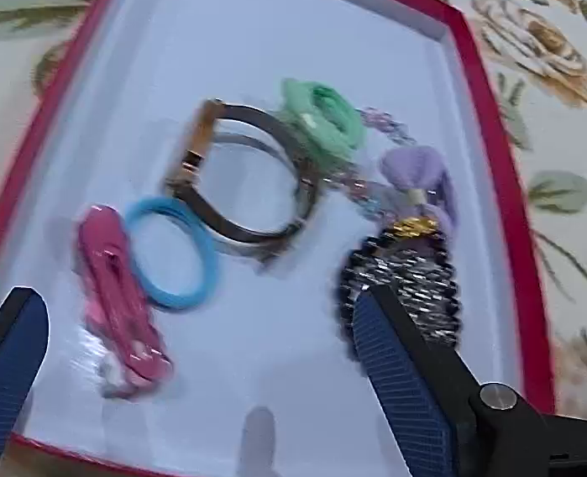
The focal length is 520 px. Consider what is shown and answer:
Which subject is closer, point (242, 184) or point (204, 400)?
point (204, 400)

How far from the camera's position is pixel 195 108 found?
21.4 cm

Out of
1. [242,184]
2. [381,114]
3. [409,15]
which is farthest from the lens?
[409,15]

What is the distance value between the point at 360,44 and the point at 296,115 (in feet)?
0.325

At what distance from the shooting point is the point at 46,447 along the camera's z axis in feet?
0.379

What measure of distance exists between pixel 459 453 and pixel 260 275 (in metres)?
0.124

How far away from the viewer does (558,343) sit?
22.9 cm

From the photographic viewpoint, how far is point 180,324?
17.0 cm

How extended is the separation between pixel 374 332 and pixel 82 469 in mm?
97

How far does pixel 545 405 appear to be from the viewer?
0.622 feet

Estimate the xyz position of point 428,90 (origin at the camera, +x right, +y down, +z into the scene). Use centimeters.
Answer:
(8.2, -8.5, 29.2)

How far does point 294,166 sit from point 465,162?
11.0 centimetres

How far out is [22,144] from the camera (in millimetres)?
142

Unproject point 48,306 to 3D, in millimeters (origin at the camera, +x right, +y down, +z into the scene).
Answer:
(-77, 24, 152)

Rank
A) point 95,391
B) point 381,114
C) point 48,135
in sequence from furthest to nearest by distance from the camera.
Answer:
point 381,114
point 48,135
point 95,391

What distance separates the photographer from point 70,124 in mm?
184

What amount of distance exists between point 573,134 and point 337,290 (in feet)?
0.788

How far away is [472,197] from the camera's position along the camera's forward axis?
0.262m

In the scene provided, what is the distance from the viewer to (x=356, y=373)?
189 mm

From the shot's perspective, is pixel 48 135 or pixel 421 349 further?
pixel 48 135

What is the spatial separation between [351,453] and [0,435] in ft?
0.415

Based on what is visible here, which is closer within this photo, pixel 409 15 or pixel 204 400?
pixel 204 400

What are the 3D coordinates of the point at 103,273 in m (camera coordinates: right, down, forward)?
(-0.058, 0.012, 0.154)
